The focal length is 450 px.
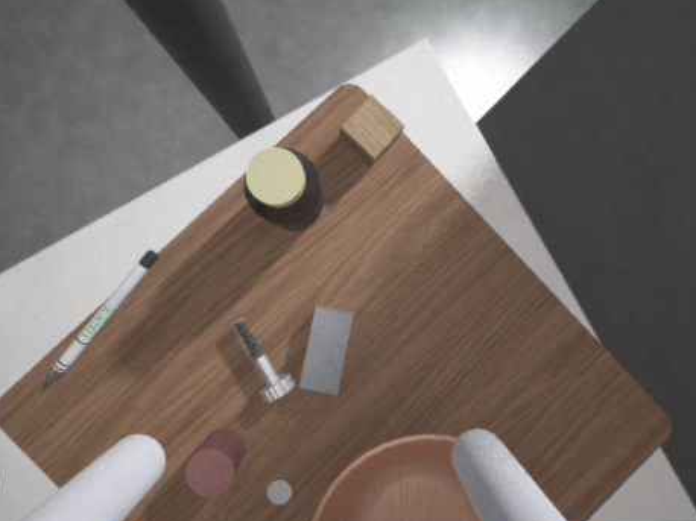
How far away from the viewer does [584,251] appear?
94.6cm

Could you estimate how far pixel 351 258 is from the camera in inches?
13.24

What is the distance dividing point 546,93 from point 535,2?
0.662 meters

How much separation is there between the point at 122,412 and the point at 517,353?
11.61 inches

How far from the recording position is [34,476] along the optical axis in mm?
333

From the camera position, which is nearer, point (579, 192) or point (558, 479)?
point (558, 479)

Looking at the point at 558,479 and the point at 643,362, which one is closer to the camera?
the point at 558,479

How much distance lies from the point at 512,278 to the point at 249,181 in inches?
8.36

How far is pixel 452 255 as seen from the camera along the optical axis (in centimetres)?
33.8

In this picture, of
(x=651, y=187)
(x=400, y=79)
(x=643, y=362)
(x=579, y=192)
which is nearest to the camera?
(x=400, y=79)

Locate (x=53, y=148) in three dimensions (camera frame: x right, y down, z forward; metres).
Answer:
(-0.780, -0.300, 1.213)

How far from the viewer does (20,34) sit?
3.969ft

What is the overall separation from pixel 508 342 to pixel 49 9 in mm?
1463

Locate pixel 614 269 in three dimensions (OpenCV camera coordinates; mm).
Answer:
(530, 18, 876)

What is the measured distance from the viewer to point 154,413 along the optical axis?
33.4cm

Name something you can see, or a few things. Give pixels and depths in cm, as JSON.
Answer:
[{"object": "cylinder", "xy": [216, 462], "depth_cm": 29.8}, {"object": "bowl", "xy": [398, 497], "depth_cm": 33.4}, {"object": "coin", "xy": [280, 491], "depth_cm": 33.4}, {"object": "block", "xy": [325, 350], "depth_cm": 31.7}, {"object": "bottle", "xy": [283, 187], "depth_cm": 23.5}, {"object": "bolt", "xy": [265, 366], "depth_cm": 31.9}]

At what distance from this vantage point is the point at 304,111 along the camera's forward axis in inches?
13.20

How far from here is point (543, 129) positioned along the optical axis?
0.844 m
